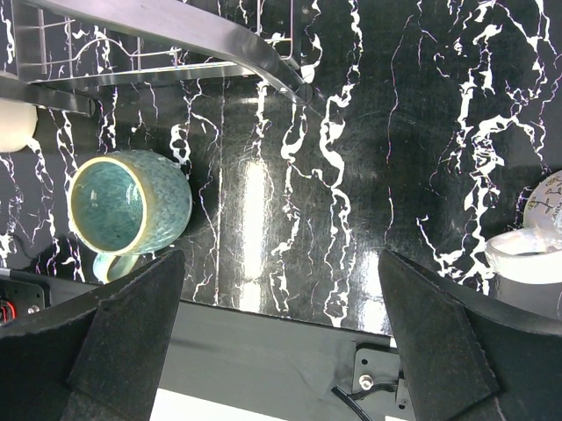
If you guide a person facing the camera toward the handle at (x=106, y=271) by clock directions, with 12 straight ahead, is it closer to 3 o'clock or 9 o'clock? 3 o'clock
To retreat from the teal mug, should a gripper at the image's centre head right or left in the picture? right
